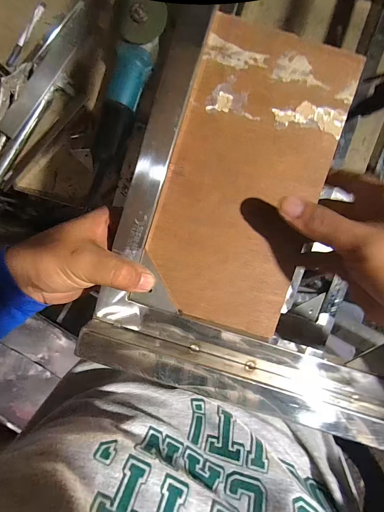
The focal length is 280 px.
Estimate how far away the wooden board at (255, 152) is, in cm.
24.3
